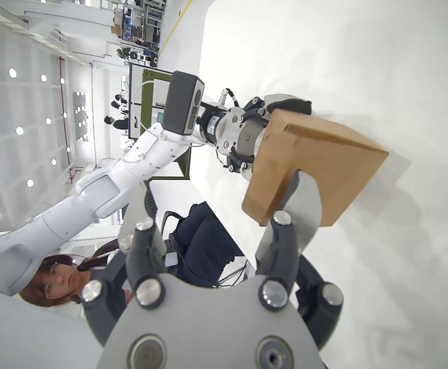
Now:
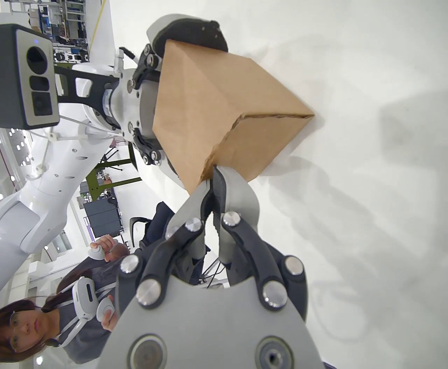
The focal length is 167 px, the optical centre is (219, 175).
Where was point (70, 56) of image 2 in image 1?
[141, 56]
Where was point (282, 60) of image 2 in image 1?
[349, 127]
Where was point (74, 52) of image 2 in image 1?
[146, 53]
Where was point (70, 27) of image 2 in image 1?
[147, 30]
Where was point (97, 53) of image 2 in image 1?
[166, 58]
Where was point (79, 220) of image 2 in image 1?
hidden
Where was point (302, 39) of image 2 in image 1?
[368, 118]
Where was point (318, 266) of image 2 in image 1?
[344, 286]
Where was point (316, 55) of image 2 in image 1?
[377, 132]
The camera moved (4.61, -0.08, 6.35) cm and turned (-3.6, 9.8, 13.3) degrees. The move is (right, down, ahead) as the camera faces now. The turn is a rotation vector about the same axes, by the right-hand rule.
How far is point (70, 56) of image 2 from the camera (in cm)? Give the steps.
Same point in image 1: (141, 56)
Lens distortion: too large to triangulate
Depth ~ 381.4 cm
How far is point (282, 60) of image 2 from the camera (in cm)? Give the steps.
Same point in image 1: (349, 127)
Lens distortion: too large to triangulate
Depth ~ 13.1 cm
